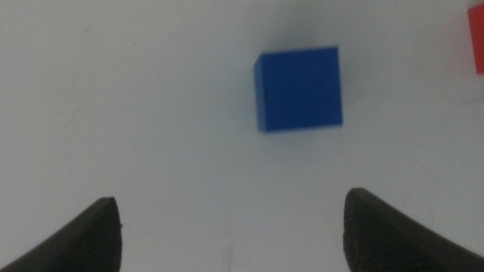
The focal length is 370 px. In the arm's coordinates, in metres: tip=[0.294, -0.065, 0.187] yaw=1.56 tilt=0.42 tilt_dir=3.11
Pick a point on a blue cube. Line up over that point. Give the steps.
Blue cube: at (297, 74)
Spot straight below the gripper: (231, 172)
Gap right in the image ≈ 0.043 m
Gap up in the image ≈ 0.064 m
Image right, in the arm's axes = (cos(yaw), sin(yaw)) = (cos(1.56), sin(1.56)) = (0.011, 1.000)
Image up, in the arm's axes = (-sin(yaw), cos(yaw)) = (-1.000, 0.011)
Move = gap right * image right + gap up * image up = 0.043 * (0.011, 1.000) + 0.064 * (-1.000, 0.011) = (-0.064, 0.044) m
Goal = tip + move = (0.294, -0.065) + (-0.064, 0.044) = (0.230, -0.021) m
Distance to move = sqrt((-0.064)^2 + 0.044^2) = 0.078 m
Lined up before the move (within 0.02 m)? 0.078 >= 0.02, so no
